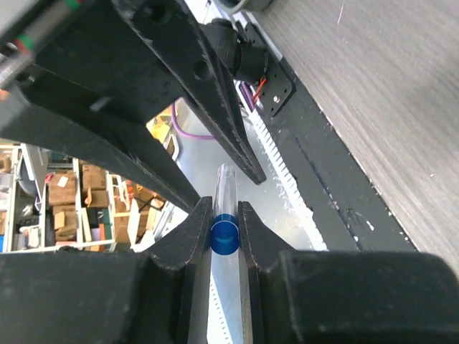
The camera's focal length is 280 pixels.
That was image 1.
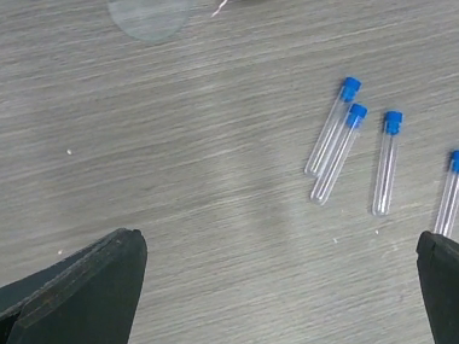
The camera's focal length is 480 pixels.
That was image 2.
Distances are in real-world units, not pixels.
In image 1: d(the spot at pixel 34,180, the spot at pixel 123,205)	301.8 cm.
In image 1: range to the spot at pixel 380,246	33.0 cm.
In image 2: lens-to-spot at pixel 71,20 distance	36.9 cm.
